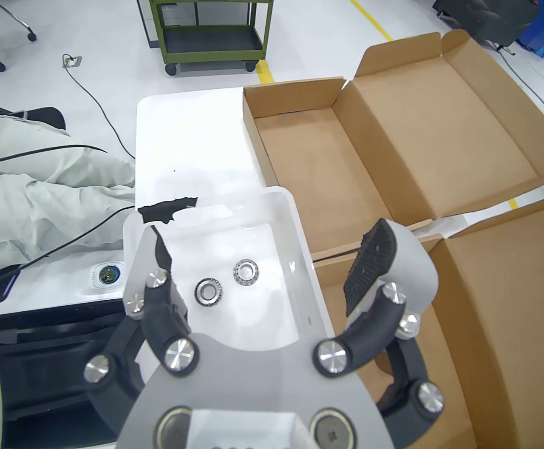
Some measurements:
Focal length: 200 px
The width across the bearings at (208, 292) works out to 1.5 inches.
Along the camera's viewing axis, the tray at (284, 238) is 11.4 inches out.
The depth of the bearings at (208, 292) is 11.1 inches.
